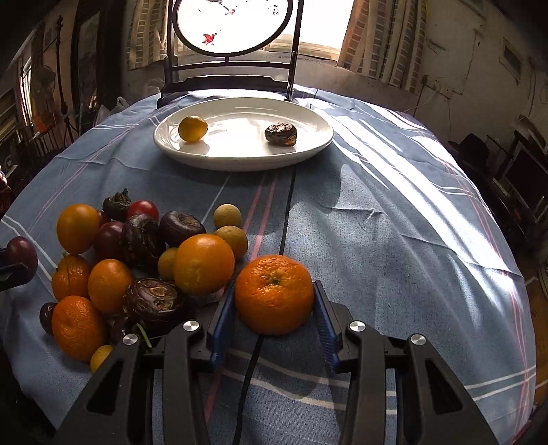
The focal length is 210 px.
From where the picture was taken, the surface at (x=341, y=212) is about 19.8 cm away.
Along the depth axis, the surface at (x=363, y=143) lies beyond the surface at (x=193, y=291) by 23.2 cm.
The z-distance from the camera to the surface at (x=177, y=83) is 44.5 cm.
